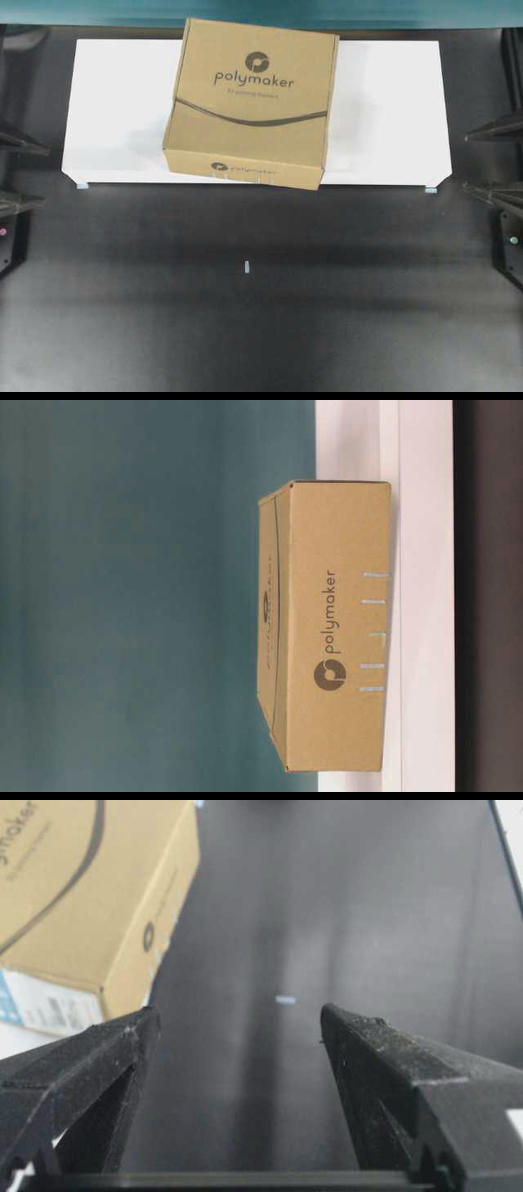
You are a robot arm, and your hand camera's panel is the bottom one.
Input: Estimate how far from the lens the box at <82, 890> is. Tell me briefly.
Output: The depth is 14.4 inches.
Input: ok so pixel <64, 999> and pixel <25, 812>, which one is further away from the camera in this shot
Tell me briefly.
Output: Pixel <25, 812>, I'd say.
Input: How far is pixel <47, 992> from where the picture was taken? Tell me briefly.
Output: Depth: 13.0 inches.
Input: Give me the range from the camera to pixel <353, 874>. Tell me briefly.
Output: Somewhere near 23.5 inches.
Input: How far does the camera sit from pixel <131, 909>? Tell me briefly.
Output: Close to 14.2 inches.
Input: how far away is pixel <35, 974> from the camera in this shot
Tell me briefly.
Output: Close to 12.7 inches.
